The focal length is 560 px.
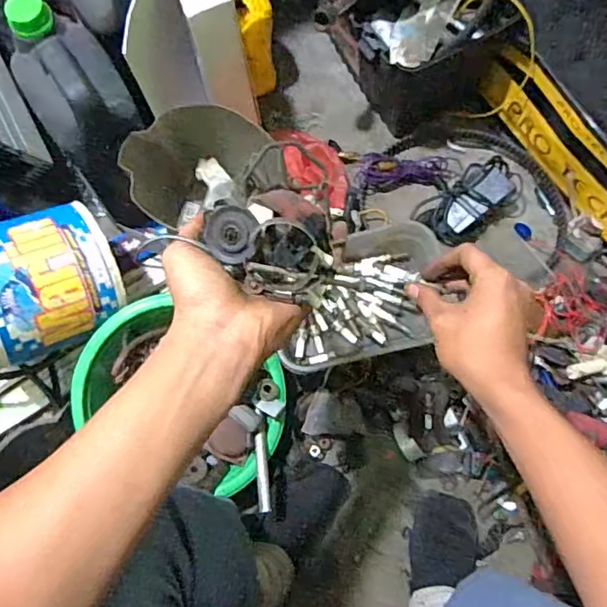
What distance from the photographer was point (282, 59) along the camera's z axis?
985 millimetres

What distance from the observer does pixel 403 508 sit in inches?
31.04

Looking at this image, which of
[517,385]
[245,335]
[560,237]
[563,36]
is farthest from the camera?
[560,237]

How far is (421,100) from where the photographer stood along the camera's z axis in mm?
912

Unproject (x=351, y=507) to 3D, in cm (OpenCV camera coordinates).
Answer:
(6.9, 29.1, 78.3)

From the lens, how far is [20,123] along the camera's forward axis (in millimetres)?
755

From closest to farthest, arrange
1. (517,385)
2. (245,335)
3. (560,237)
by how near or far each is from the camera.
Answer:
(245,335) → (517,385) → (560,237)

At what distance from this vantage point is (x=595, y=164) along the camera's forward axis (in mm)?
833

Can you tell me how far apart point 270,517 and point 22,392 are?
1.356 ft

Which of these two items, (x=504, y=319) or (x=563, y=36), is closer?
(x=504, y=319)

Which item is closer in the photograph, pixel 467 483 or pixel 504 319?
pixel 504 319

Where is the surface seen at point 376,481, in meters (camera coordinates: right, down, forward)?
(0.105, 0.257, 0.794)

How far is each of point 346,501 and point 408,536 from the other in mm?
98

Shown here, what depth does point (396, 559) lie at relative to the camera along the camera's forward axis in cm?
76.9

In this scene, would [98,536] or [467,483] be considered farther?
[467,483]

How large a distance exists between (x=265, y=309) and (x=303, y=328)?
415mm

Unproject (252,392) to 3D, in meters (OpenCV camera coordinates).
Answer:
(-0.066, 0.116, 0.714)

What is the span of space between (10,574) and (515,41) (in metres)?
0.875

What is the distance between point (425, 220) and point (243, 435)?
44.6 centimetres

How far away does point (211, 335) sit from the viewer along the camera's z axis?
0.338 meters

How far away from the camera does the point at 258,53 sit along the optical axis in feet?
2.853

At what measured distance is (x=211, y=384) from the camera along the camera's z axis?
33.3cm
